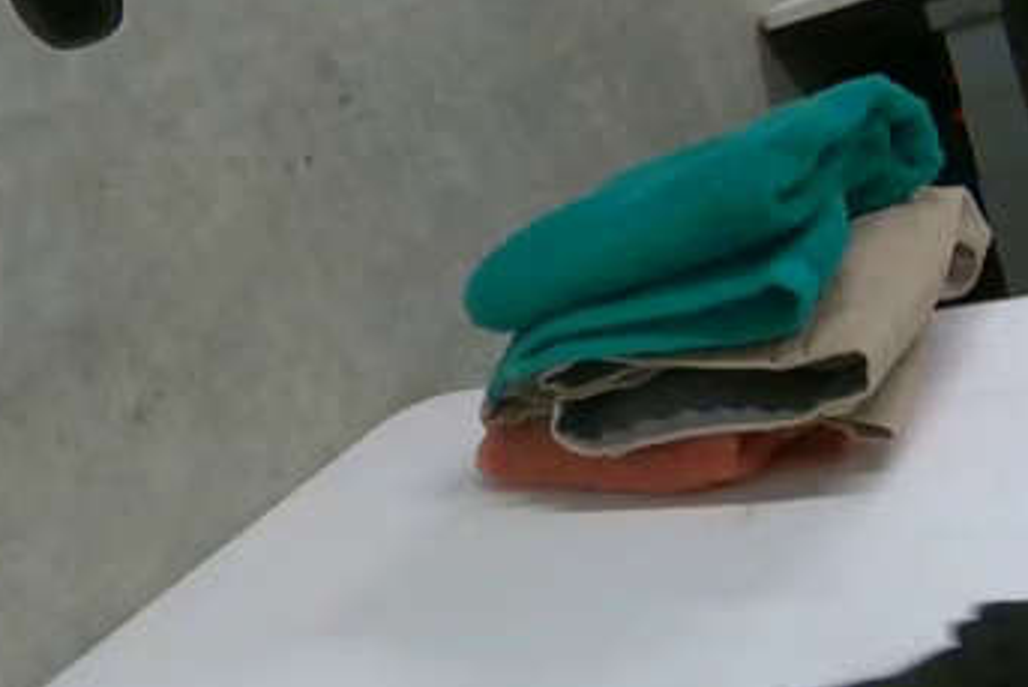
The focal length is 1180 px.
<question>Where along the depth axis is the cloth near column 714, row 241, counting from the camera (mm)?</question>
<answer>530 mm</answer>
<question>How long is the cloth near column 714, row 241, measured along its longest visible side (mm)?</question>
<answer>231 mm</answer>
